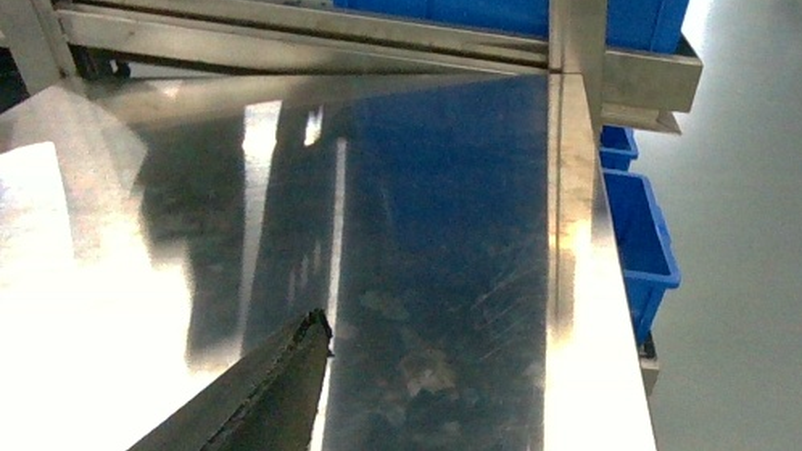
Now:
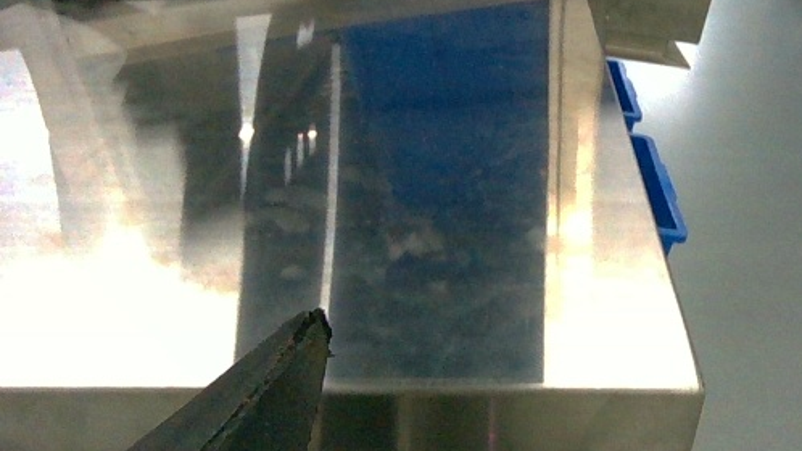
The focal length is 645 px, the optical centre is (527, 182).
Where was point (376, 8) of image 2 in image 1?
[385, 92]
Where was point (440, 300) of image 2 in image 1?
[453, 443]
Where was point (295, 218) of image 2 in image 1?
hidden
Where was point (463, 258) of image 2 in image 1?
[471, 396]
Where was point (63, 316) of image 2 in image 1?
out of view
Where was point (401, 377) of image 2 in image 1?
out of view
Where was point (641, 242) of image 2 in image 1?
[626, 377]
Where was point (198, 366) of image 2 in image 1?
out of view
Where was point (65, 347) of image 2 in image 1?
out of view
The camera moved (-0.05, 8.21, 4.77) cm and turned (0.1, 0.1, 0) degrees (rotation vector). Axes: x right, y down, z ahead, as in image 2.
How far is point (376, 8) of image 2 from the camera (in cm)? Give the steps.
Match in image 1: (385, 92)
Lens distortion: small
Without the rotation = (385, 92) rotated by (-0.1, -0.1, 0) degrees = (384, 93)
Parallax in y = 93 - 8 = 85 px
Pixels from centre = 93 - 182 = -89 px
Depth = (focal length * move down - pixels from centre * move ahead) / parallax = (645 * 8.21 - (-89) * 4.77) / 85 = (5295.45 - (-424.53)) / 85 = 5719.98 / 85 = 67.3 cm
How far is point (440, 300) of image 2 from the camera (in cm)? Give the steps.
Match in image 1: (453, 443)
Lens distortion: small
Without the rotation = (453, 443) rotated by (-0.1, -0.1, 0) degrees = (452, 444)
Parallax in y = 444 - 300 = 144 px
Pixels from centre = 444 - 182 = 262 px
Depth = (focal length * move down - pixels from centre * move ahead) / parallax = (645 * 8.21 - 262 * 4.77) / 144 = (5295.45 - 1249.74) / 144 = 4045.71 / 144 = 28.1 cm
